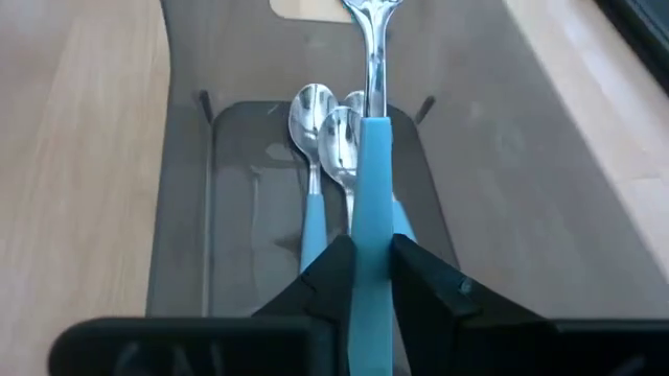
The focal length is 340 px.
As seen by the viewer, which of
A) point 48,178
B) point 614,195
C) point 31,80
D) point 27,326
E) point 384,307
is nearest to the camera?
point 384,307

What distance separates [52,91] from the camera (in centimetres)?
17.7

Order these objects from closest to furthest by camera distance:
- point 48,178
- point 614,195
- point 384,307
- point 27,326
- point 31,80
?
1. point 384,307
2. point 27,326
3. point 48,178
4. point 31,80
5. point 614,195

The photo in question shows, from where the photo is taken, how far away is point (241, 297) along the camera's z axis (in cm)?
14.3

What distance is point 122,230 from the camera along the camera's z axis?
15.1cm

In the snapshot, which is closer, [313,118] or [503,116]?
[313,118]

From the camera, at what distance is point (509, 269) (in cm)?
17.4

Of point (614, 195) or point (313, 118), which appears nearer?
point (313, 118)

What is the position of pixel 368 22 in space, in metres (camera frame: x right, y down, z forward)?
(0.011, -0.055, 0.112)

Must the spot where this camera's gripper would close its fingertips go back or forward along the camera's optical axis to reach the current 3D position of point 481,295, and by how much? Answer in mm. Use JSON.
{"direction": "back", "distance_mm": 41}

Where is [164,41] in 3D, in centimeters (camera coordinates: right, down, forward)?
(-10.6, -9.2, 20.9)

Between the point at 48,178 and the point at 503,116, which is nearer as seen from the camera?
the point at 48,178

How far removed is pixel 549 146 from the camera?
0.23 metres

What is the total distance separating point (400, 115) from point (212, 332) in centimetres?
18.8

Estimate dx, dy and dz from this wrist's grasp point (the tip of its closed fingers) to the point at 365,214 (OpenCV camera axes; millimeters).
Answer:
(-2, -11, -9)

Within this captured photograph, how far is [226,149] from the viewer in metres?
0.18

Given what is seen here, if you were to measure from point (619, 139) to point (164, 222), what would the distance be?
30.5cm

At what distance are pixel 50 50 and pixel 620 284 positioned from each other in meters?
0.34

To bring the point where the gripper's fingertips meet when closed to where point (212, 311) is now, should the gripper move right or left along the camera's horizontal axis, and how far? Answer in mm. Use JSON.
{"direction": "left", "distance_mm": 62}

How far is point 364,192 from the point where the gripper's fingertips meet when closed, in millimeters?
19

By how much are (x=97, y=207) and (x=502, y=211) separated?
206 millimetres

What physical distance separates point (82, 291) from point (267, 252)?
75 millimetres

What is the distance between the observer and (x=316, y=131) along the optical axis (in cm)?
17.9

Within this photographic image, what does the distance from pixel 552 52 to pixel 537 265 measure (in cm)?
20.2

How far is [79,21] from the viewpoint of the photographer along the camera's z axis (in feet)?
0.67

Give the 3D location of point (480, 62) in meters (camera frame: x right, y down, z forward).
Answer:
(0.109, -0.096, 0.255)

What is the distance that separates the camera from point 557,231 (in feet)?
0.64
